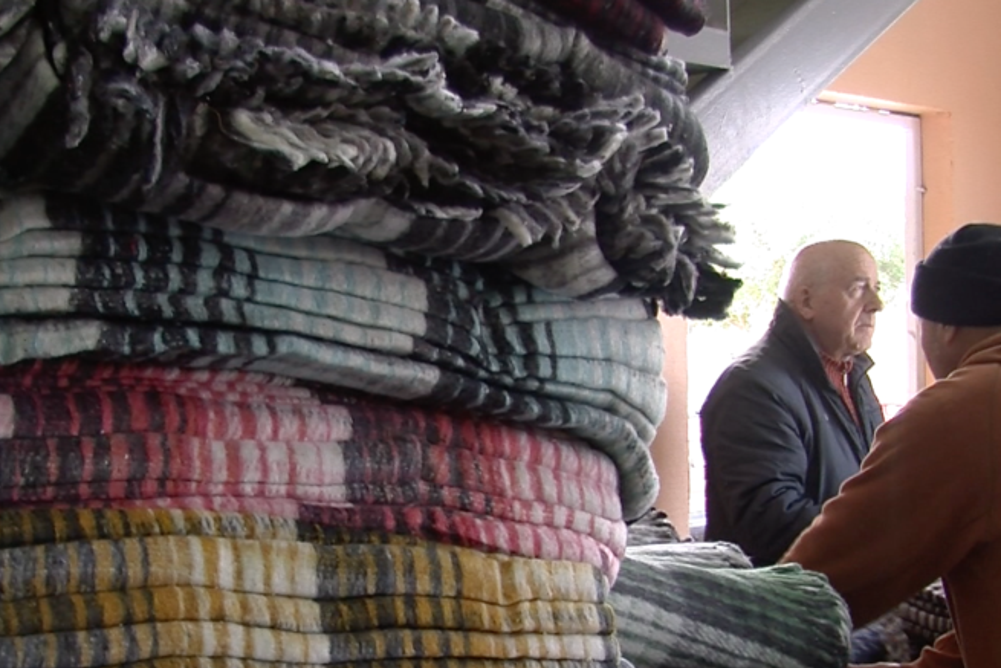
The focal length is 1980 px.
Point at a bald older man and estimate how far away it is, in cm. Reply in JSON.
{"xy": [793, 405], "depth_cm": 376.6}
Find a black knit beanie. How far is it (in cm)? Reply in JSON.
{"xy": [981, 278], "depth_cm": 306.3}
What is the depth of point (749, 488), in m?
3.558
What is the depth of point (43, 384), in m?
1.601
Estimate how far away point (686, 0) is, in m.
1.790
